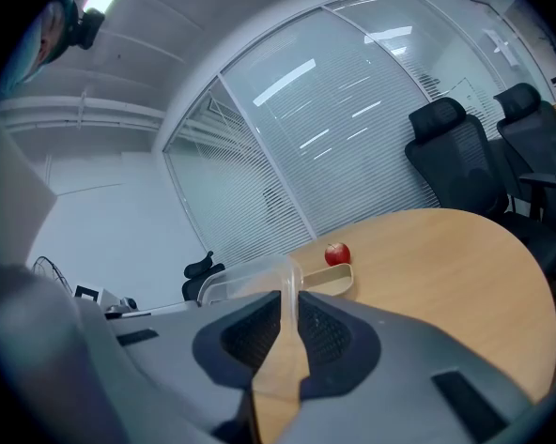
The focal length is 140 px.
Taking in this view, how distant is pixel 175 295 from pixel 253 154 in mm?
1503

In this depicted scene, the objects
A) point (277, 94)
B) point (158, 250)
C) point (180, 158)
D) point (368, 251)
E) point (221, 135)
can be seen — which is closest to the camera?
point (368, 251)

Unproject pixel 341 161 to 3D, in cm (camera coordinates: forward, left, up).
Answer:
(78.1, -38.7, 37.1)

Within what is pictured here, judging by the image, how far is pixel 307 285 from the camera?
397 millimetres

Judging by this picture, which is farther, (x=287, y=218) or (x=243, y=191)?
(x=243, y=191)

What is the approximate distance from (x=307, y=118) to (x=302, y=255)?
2.838ft

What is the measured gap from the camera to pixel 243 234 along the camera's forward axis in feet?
3.97

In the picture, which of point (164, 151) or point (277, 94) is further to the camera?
point (164, 151)

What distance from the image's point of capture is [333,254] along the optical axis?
1.358 ft

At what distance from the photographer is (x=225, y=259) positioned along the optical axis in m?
1.40

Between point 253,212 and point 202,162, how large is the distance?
73.6cm

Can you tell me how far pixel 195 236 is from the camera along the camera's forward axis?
1.46 m

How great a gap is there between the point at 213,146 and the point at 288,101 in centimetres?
74.7

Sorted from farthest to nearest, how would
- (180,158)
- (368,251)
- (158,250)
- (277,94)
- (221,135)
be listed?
1. (180,158)
2. (158,250)
3. (221,135)
4. (277,94)
5. (368,251)

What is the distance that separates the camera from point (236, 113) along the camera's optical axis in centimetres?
96.6

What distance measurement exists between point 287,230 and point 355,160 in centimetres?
65.0

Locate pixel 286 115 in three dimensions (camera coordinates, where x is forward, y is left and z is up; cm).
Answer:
(83.2, -5.2, 72.6)

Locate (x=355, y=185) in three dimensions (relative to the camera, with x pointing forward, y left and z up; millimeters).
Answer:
(782, -474, 225)

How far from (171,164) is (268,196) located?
1.40m

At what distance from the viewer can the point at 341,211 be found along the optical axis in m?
0.85

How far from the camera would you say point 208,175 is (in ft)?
4.03

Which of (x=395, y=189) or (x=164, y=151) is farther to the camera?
(x=164, y=151)

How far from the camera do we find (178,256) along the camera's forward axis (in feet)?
4.28
